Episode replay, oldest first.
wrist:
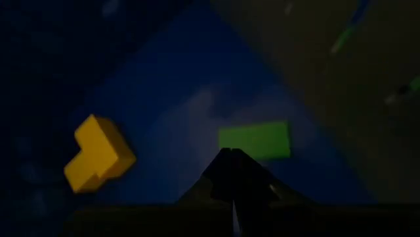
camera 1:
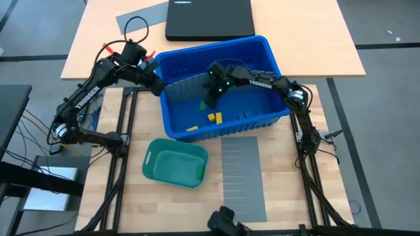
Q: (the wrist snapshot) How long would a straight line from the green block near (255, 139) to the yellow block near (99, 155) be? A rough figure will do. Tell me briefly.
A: Roughly 149 mm.
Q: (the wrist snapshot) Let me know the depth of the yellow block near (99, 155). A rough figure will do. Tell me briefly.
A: Maybe 205 mm.
